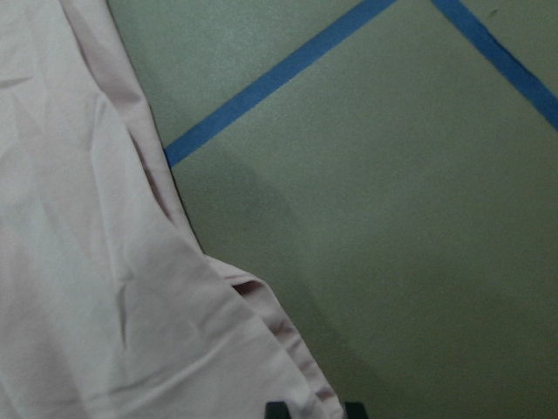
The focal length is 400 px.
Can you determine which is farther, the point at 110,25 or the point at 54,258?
the point at 110,25

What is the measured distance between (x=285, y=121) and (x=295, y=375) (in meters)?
0.108

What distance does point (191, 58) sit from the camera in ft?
0.639

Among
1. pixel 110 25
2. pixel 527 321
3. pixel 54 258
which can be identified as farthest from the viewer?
pixel 110 25

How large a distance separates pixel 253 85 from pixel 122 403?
0.150 m

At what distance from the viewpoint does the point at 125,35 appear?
0.202 meters

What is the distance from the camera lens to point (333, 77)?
184mm

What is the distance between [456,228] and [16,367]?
19.9cm

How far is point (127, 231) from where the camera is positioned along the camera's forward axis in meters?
0.171

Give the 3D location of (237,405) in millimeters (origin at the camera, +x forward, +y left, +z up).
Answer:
(161, 17, -79)

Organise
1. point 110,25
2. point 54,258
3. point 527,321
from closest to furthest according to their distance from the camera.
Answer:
point 527,321 < point 54,258 < point 110,25

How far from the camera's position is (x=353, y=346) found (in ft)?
0.534

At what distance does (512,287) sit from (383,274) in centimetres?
5.0

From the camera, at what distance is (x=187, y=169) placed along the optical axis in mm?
185

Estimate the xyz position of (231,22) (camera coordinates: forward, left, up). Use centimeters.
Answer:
(19.6, 2.4, 9.0)

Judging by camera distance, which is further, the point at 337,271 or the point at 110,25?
the point at 110,25

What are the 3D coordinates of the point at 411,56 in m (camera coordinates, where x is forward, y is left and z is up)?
(0.182, -0.059, 0.068)

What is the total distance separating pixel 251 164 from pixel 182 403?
104 millimetres

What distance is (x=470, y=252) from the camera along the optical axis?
0.164 metres

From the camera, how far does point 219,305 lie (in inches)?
6.44

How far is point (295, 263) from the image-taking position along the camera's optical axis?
0.172 meters

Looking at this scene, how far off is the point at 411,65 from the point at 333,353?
0.426ft
